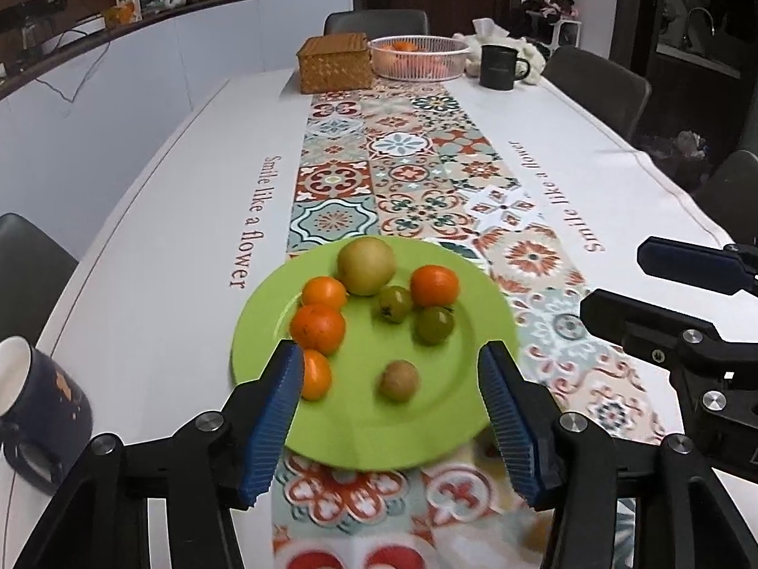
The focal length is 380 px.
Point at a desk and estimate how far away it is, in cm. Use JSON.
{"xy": [171, 227], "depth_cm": 42.8}
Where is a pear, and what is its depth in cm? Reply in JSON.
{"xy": [366, 265], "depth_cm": 30.7}
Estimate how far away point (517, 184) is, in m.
0.481
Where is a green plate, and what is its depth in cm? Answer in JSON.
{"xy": [458, 426], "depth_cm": 22.6}
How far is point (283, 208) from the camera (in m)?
0.450
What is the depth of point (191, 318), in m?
0.320
